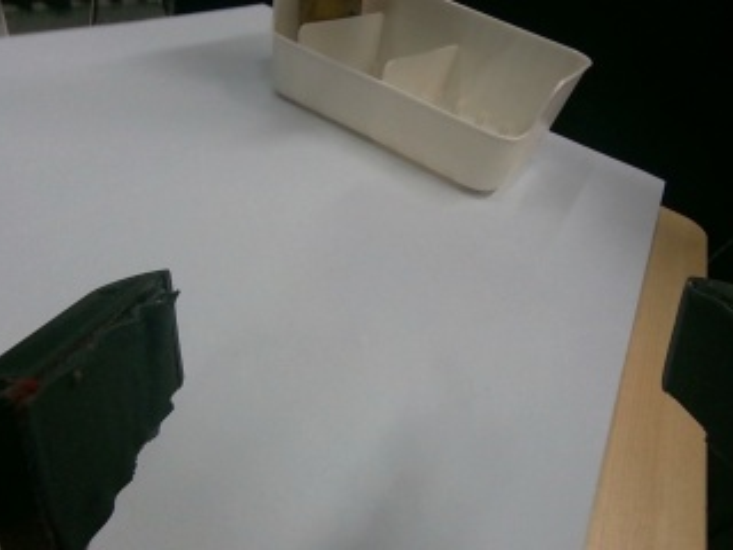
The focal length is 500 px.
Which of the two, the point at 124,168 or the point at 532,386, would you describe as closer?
the point at 532,386

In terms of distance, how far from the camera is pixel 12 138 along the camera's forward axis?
11.68 inches

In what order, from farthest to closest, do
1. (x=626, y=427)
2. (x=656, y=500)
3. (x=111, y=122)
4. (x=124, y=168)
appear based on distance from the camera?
(x=111, y=122) > (x=124, y=168) > (x=626, y=427) > (x=656, y=500)

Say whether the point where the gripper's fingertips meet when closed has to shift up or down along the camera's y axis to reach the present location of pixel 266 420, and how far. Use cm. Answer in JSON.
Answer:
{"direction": "down", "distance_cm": 5.0}

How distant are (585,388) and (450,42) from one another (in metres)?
0.331

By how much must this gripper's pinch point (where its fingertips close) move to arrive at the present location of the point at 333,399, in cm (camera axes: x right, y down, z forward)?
(-2.6, 4.5, 9.7)

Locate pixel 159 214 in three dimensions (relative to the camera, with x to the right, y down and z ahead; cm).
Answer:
(-11.4, -3.3, 27.5)

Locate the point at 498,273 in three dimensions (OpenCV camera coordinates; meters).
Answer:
(0.081, -0.001, 0.305)

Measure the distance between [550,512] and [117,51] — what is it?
1.503 ft

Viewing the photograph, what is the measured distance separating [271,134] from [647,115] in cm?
41.9

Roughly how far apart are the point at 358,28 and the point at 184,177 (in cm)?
23.0

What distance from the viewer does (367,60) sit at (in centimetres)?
47.0

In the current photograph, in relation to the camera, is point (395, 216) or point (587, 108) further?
point (587, 108)

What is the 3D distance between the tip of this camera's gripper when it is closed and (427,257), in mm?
190

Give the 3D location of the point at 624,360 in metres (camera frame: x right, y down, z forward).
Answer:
(0.142, 0.047, 0.270)

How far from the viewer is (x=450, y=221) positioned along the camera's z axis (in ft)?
1.109

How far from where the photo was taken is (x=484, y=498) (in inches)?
7.54

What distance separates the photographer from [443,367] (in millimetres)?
238

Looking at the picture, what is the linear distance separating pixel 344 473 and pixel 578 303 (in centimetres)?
18.7

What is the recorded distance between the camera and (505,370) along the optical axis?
24.5 cm

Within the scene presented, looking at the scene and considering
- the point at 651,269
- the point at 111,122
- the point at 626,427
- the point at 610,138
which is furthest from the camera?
the point at 610,138

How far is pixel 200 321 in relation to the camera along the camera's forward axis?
0.226 metres

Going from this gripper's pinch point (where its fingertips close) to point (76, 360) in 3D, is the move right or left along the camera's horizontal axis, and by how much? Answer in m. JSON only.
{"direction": "left", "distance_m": 0.048}

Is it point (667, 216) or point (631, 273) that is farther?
point (667, 216)

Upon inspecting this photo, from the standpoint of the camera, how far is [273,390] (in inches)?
8.18

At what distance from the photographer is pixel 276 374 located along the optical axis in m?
0.214

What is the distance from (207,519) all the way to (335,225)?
181 mm
